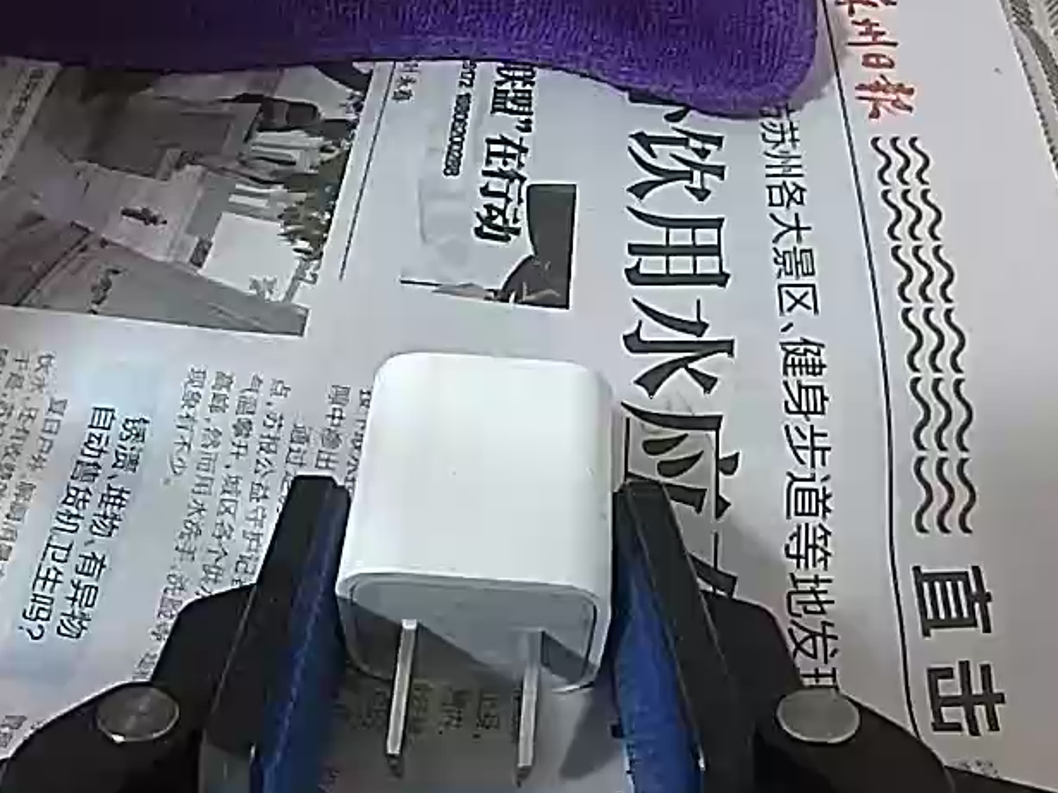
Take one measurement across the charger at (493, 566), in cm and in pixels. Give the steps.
True size ≈ 2.6 cm
Opposite edges: (341, 555), (612, 575)
Apparent size = √((612 - 341)² + (575 - 555)²) = 272 px
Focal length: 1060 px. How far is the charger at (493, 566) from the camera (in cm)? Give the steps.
Depth = focal length · true size / apparent size = 1060 · 2.6 / 272 = 10.1 cm
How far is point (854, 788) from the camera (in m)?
0.07
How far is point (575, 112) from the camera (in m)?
0.17
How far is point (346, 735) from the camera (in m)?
0.11
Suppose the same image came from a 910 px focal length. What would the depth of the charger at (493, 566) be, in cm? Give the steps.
Depth = focal length · true size / apparent size = 910 · 2.6 / 272 = 8.7 cm
